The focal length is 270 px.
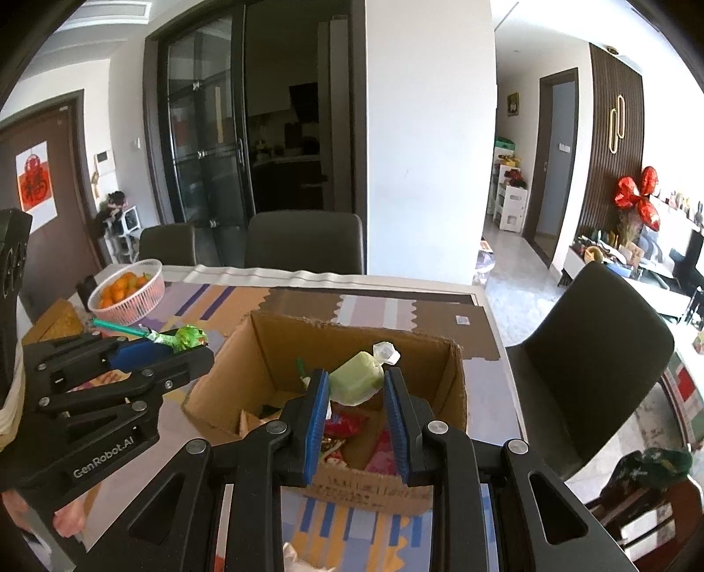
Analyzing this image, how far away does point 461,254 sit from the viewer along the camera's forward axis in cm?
137.0

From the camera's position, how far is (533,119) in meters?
2.216

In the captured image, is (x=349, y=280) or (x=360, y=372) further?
(x=349, y=280)

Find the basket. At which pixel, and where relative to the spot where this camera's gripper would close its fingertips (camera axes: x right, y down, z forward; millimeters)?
[128, 293], offset (-592, -62, 391)

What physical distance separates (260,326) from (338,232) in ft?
1.661

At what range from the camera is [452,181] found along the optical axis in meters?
1.158

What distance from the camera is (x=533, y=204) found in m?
2.716

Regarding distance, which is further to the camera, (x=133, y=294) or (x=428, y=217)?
(x=428, y=217)

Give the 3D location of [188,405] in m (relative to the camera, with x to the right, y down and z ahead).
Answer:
(-0.147, 0.089, 0.193)

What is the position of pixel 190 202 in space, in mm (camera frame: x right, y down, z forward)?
(-1221, -743, 1629)

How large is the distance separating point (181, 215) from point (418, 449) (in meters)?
2.193

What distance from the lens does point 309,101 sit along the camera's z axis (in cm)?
273.0

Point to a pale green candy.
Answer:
(357, 377)

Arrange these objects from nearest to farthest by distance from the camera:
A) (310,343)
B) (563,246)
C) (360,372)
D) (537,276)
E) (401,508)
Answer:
(360,372) < (401,508) < (310,343) < (563,246) < (537,276)

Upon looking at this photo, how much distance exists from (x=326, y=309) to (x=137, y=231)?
2.091 m

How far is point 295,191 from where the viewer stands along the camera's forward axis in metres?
3.246

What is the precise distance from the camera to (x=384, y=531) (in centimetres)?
22.1

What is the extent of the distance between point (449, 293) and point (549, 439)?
46.7cm

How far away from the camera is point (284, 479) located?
0.063 m
